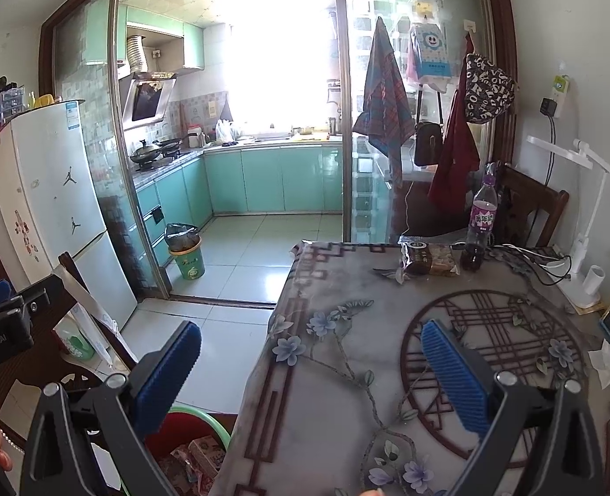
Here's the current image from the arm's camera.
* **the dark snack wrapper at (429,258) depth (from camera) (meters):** 0.624
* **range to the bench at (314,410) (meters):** 0.357
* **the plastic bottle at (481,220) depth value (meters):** 0.538
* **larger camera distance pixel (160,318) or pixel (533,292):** pixel (160,318)
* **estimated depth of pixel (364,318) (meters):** 0.519
